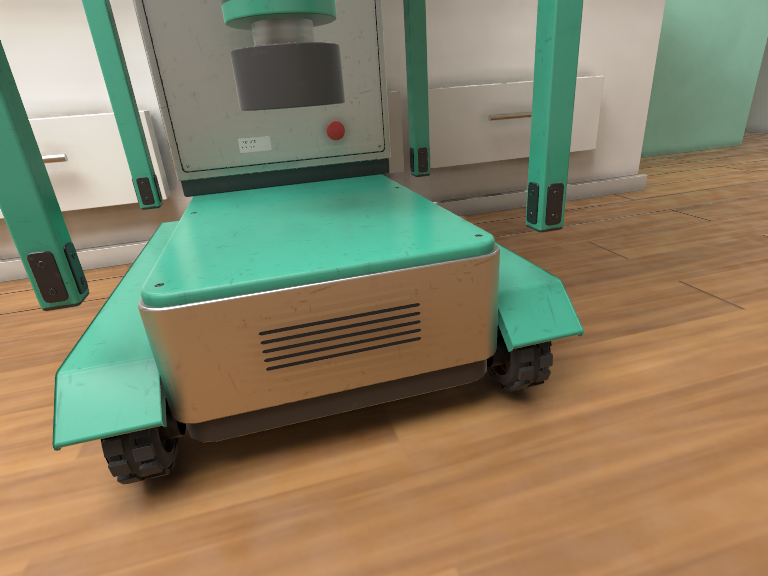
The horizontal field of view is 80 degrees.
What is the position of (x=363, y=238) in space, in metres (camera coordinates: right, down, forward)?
(-0.023, -0.056, 0.514)

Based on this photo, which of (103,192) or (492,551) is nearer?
(492,551)

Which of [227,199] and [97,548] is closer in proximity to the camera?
[97,548]

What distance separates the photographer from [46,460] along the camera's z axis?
541mm

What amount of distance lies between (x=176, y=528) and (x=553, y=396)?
45.3 centimetres

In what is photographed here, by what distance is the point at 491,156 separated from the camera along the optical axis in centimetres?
128.1

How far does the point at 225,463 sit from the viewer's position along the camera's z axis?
0.52m

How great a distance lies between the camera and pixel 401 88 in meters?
1.21

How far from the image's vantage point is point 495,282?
493 millimetres

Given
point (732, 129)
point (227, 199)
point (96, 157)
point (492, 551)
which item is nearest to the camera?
point (492, 551)

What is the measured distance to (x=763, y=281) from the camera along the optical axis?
2.781 feet

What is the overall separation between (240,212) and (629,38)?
50.64 inches

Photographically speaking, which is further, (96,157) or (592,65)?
(592,65)

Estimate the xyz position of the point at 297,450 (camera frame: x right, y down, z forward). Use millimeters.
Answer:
(-100, 188, 529)

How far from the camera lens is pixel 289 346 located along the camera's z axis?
1.473 ft

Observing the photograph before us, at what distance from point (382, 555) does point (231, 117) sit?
2.301 ft

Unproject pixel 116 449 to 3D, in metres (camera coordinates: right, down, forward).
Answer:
(-0.253, 0.153, 0.433)

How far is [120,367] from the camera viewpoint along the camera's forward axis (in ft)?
1.44

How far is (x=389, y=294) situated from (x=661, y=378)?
1.339ft

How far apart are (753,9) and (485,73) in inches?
61.08

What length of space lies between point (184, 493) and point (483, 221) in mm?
1052

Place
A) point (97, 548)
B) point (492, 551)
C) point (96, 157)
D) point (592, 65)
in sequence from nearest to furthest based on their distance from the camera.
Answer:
point (492, 551), point (97, 548), point (96, 157), point (592, 65)

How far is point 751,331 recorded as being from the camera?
69.6 centimetres
